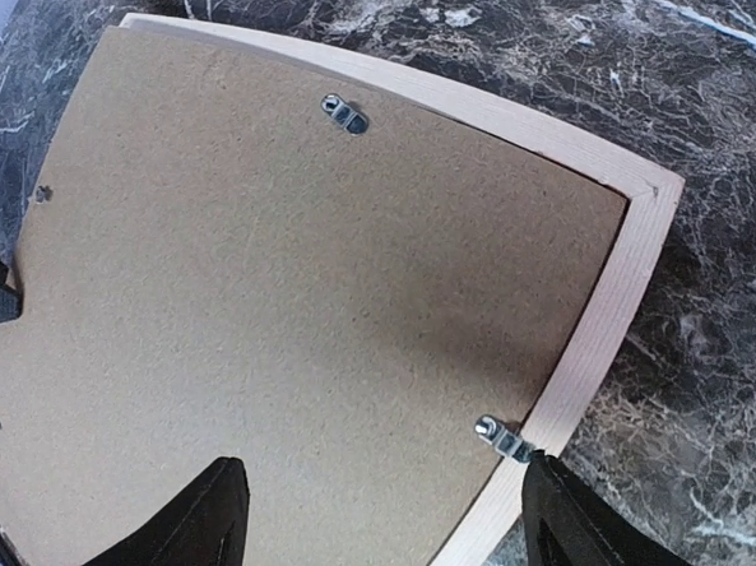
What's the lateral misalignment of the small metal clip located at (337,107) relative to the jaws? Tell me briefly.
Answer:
About 19 millimeters to the left.
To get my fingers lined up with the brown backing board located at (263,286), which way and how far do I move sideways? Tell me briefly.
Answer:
About 47 millimeters to the left.
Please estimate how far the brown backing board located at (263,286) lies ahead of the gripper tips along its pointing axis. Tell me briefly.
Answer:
I'd say 82 millimeters.
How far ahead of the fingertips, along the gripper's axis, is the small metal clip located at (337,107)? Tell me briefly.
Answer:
109 millimeters from the fingertips.
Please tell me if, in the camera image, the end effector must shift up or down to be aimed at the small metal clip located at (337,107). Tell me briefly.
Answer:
The gripper should go up.
